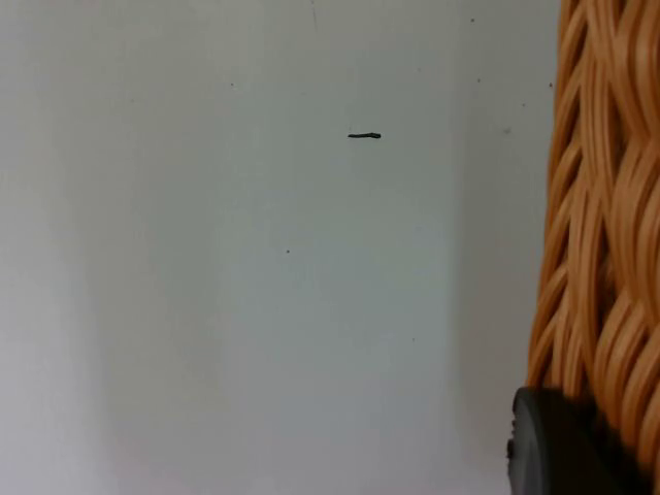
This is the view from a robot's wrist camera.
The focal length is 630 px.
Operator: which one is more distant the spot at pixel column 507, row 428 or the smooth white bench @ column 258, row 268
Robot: The spot at pixel column 507, row 428 is the farther one.
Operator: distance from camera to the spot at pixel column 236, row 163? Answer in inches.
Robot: About 10 inches.
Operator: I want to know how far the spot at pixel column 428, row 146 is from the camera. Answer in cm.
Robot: It's 27 centimeters away.
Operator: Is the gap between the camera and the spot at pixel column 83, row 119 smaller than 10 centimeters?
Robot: no
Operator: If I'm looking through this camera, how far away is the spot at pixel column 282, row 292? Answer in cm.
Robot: The camera is 26 centimeters from the spot at pixel column 282, row 292.
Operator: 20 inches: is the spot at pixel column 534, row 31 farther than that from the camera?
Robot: no
